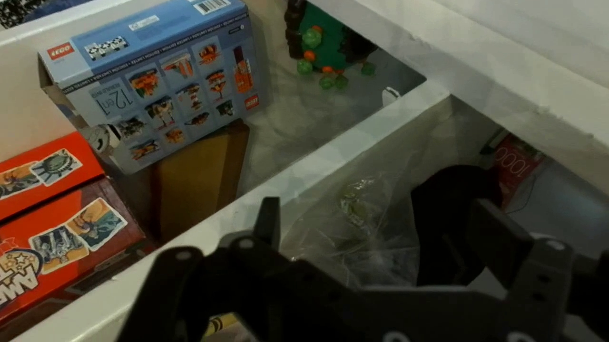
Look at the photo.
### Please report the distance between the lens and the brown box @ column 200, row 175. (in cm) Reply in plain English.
The brown box @ column 200, row 175 sits 52.0 cm from the camera.

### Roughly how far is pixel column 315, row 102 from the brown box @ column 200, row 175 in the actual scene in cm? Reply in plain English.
The estimated distance from the brown box @ column 200, row 175 to pixel column 315, row 102 is 23.3 cm.

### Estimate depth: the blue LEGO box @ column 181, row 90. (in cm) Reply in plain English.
The camera is separated from the blue LEGO box @ column 181, row 90 by 36.9 cm.

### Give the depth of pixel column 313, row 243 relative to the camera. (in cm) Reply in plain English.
The z-distance from the camera to pixel column 313, row 243 is 23.7 cm.

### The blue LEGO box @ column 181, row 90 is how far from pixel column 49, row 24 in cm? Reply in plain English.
The distance of pixel column 49, row 24 from the blue LEGO box @ column 181, row 90 is about 12.2 cm.

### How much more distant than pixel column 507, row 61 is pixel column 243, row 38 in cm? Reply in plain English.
Depth-wise, pixel column 243, row 38 exceeds pixel column 507, row 61 by 15.3 cm.

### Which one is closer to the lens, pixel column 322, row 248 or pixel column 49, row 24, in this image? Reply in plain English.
Between pixel column 322, row 248 and pixel column 49, row 24, the one more in the foreground is pixel column 322, row 248.

